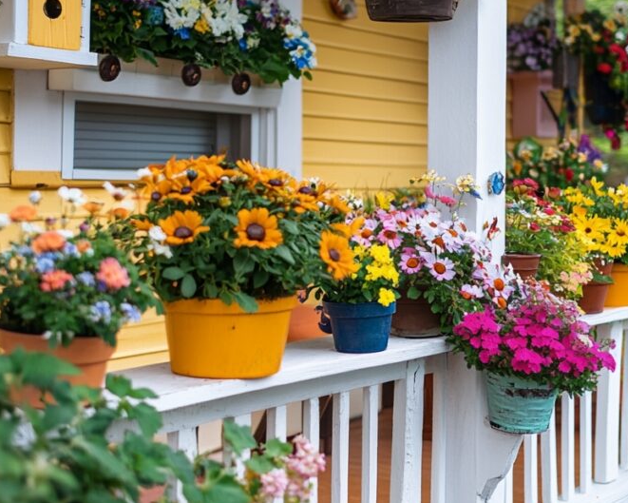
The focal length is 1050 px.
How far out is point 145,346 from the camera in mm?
3571

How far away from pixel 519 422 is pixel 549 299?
0.99ft

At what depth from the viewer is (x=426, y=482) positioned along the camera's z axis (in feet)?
11.9

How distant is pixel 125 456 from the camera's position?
4.76 feet

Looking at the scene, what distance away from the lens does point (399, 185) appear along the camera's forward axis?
4.79m

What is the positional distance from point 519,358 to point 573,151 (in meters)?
2.69

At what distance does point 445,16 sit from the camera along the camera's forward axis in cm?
260

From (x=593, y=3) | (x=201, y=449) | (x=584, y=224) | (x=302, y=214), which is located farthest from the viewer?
(x=593, y=3)

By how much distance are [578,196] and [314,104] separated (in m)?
1.31

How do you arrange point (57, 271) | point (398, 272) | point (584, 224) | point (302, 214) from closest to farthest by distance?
point (57, 271) → point (302, 214) → point (398, 272) → point (584, 224)

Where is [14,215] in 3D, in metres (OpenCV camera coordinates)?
(-0.44, -0.05, 1.55)

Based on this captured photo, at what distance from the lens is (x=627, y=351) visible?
3439 millimetres

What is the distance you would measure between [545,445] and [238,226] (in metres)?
1.54

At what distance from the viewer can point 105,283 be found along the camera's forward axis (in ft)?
5.24

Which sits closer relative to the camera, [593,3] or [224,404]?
[224,404]

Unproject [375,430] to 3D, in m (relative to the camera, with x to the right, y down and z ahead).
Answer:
(0.14, 0.41, 2.44)

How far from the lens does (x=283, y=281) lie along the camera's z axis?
1.93m

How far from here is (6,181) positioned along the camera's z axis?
10.2 ft

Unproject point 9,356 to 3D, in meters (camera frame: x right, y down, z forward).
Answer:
(-0.39, 0.13, 1.37)

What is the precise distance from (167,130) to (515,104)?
2528 mm

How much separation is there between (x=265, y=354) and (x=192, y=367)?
14 cm

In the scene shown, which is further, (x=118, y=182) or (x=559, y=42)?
(x=559, y=42)
